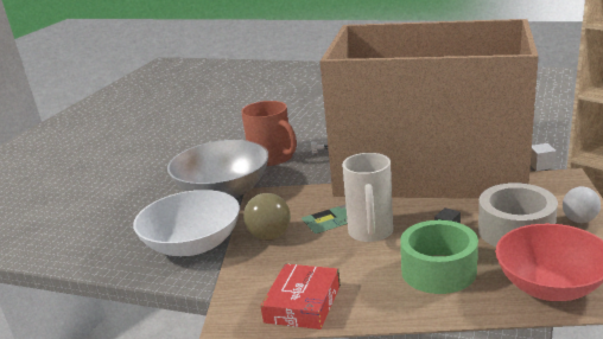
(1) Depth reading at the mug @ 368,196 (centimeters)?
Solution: 84.3
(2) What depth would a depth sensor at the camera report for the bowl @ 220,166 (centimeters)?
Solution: 113.7
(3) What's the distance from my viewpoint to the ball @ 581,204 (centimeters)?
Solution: 85.9
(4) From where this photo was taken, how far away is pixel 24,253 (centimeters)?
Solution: 98.7
